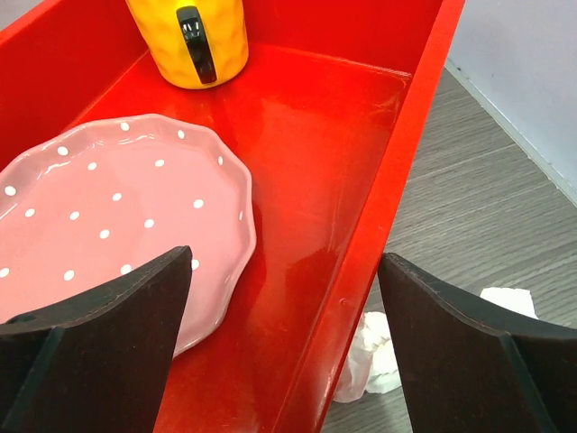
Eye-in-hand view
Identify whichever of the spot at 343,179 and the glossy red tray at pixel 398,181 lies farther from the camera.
The spot at 343,179
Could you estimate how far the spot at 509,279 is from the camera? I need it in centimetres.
21.0 centimetres
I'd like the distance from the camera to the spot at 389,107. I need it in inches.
10.9 inches
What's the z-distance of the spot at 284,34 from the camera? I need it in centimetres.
31.0 centimetres
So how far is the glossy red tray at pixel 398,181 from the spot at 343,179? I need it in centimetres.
9.4 centimetres
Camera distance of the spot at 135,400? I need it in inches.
3.9 inches
